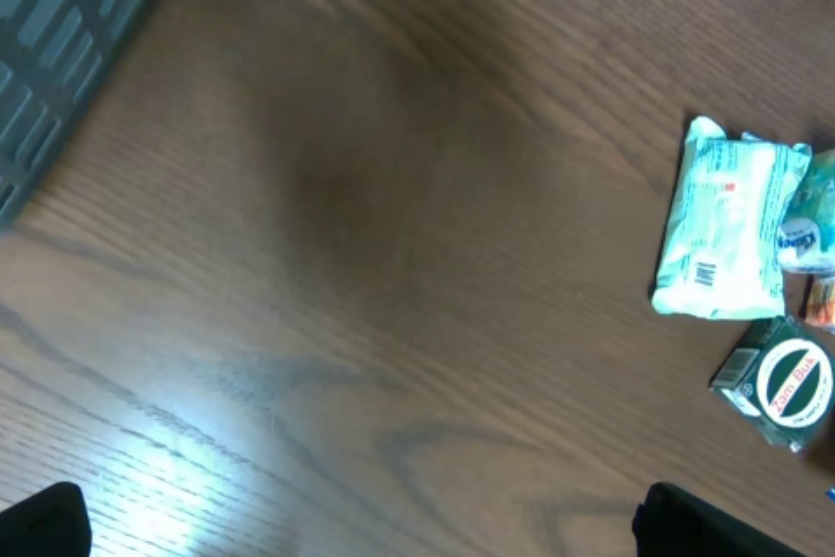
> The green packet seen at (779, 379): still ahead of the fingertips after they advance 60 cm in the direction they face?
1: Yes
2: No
2
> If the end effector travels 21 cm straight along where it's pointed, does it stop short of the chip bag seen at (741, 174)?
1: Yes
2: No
1
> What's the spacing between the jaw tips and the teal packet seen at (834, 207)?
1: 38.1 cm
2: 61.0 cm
1
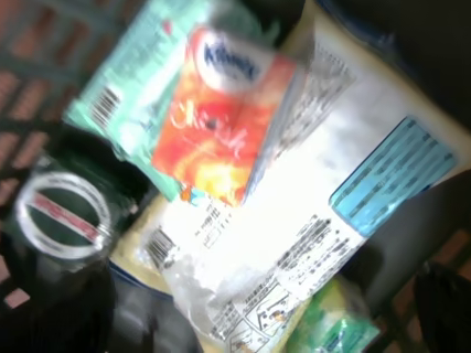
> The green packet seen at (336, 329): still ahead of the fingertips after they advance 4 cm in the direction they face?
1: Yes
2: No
1
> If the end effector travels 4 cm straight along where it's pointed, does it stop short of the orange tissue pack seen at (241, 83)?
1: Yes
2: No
1
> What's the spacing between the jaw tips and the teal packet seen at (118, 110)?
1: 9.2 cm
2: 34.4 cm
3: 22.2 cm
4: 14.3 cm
4
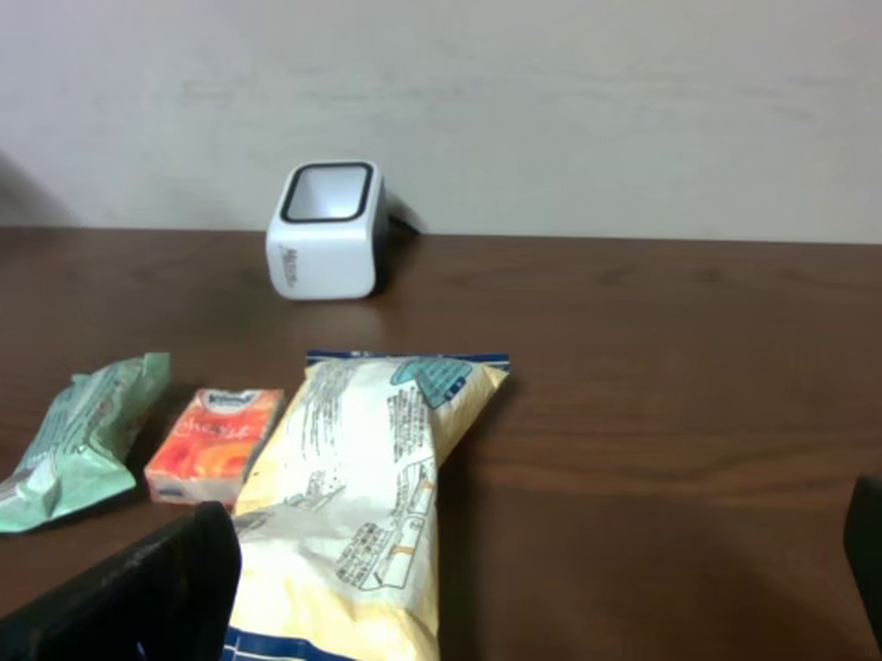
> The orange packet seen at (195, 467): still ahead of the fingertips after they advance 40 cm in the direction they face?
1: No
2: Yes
1
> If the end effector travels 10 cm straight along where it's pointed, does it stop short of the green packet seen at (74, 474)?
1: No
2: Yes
2
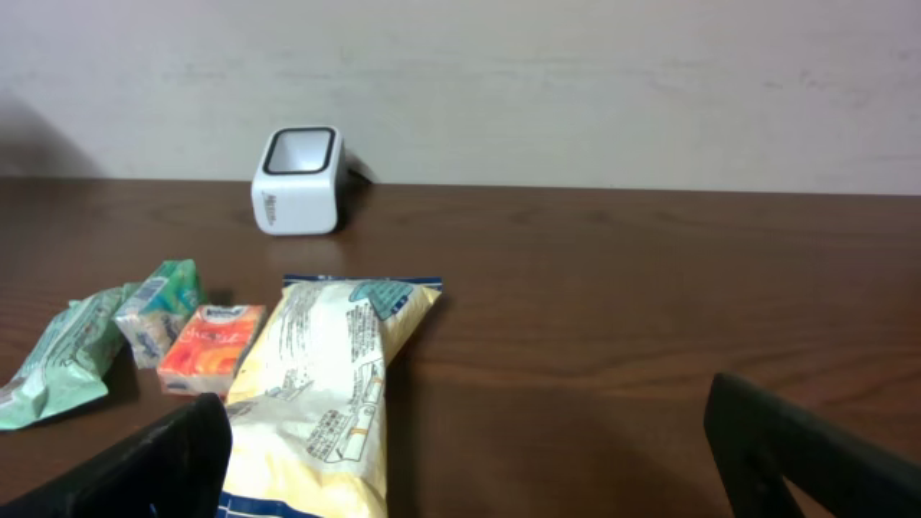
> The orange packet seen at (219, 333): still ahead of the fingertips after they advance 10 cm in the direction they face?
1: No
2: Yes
2
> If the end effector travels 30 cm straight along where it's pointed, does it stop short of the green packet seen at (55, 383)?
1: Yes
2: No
2
